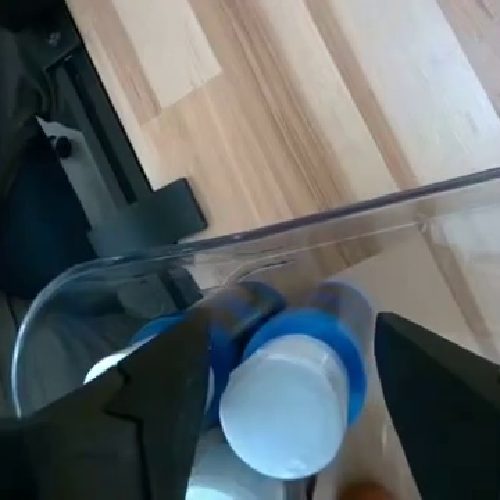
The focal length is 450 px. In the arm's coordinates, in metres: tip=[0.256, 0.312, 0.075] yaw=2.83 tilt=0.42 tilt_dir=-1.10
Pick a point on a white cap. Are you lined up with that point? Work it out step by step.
White cap: pixel (285, 396)
Going straight down, the gripper lands at: (294, 327)
Error right in the image ≈ 0.001 m
Error up in the image ≈ -0.010 m
Image right, in the arm's axes = (cos(yaw), sin(yaw)) = (cos(2.83), sin(2.83)) = (-0.952, 0.307)
Image up, in the arm's axes = (-sin(yaw), cos(yaw)) = (-0.307, -0.952)
Move = error right · image right + error up · image up = 0.001 · (-0.952, 0.307) + (-0.010) · (-0.307, -0.952) = (0.002, 0.010) m
New position = tip + move = (0.256, 0.312) + (0.002, 0.010) = (0.258, 0.322) m
Length of the move = √(0.002² + 0.010²) = 0.010 m
Lined up (within 0.02 m)? 0.010 < 0.02, so yes
